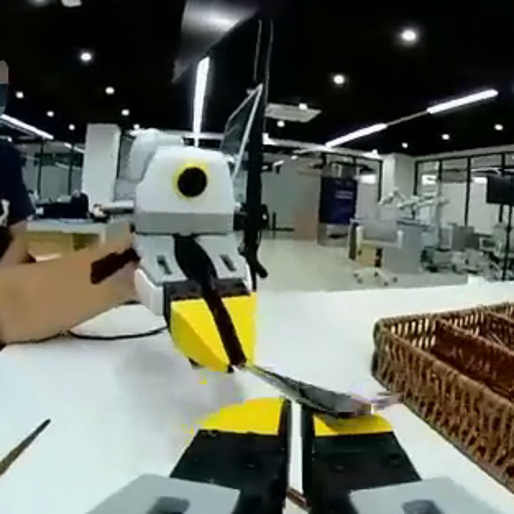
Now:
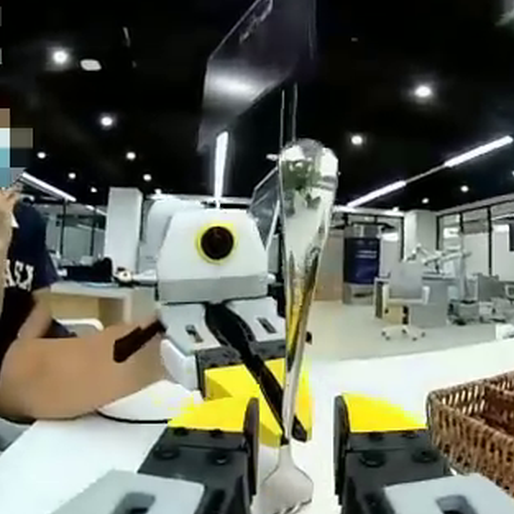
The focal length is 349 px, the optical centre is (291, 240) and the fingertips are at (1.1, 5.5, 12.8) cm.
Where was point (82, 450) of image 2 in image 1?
[52, 368]
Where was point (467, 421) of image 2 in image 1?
[411, 348]
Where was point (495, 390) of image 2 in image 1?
[445, 324]
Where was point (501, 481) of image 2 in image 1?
[441, 415]
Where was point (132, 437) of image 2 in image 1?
[102, 356]
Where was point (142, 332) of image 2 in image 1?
[116, 257]
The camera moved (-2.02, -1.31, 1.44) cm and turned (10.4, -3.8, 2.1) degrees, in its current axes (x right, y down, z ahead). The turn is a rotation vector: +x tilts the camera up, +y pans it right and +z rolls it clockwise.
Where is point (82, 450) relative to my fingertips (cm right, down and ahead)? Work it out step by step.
Same point in image 1: (52, 368)
Lens distortion: too large to triangulate
Estimated depth: about 22.4 cm
Right of the camera: about -18.5 cm
Down from the camera: about 18.6 cm
From the fingertips = (right, down, depth) - fingertips = (-18.5, 18.6, 22.4) - (1.1, 5.5, 12.8) = (-19.6, 13.1, 9.6) cm
Between the fingers? no
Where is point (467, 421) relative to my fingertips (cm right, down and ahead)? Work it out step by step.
Same point in image 1: (411, 348)
Lens distortion: too large to triangulate
Estimated depth: about 22.1 cm
Right of the camera: about 13.7 cm
Down from the camera: about 14.2 cm
From the fingertips = (right, down, depth) - fingertips = (13.7, 14.2, 22.1) - (1.1, 5.5, 12.8) = (12.6, 8.7, 9.3) cm
Between the fingers? no
